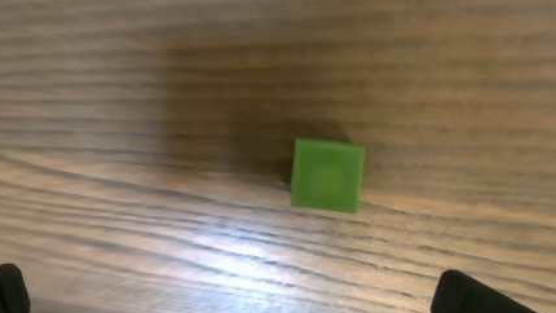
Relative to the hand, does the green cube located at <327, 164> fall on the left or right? The answer is right.
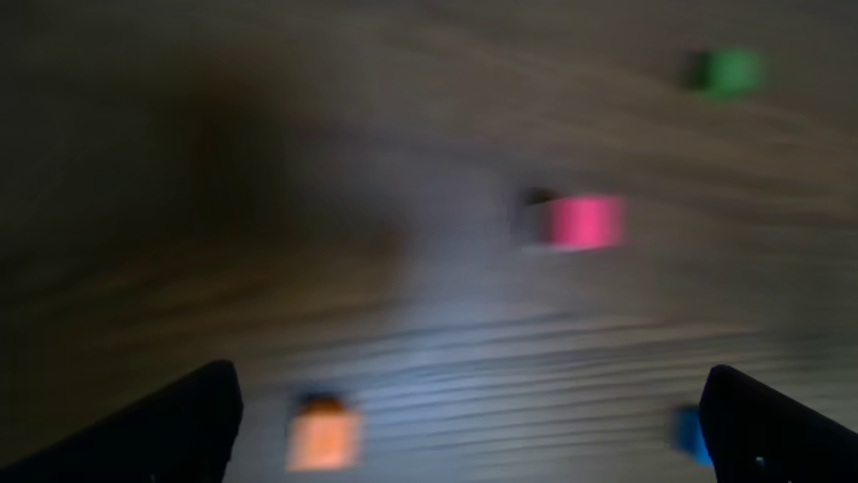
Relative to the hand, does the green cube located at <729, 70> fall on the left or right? The answer is right.
